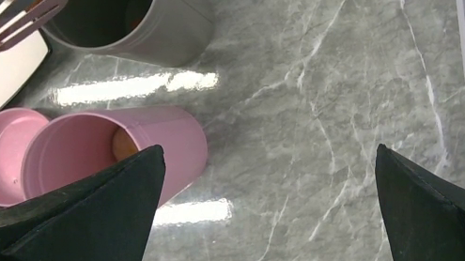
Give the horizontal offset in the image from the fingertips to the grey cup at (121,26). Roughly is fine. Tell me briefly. 18 centimeters to the left or so.
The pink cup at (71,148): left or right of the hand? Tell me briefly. Hmm, left.
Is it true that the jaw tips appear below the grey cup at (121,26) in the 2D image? Yes.
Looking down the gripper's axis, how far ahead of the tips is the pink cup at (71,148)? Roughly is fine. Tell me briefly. 10 centimeters or so.
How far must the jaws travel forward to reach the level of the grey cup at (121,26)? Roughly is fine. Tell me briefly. 25 centimeters from the fingertips.
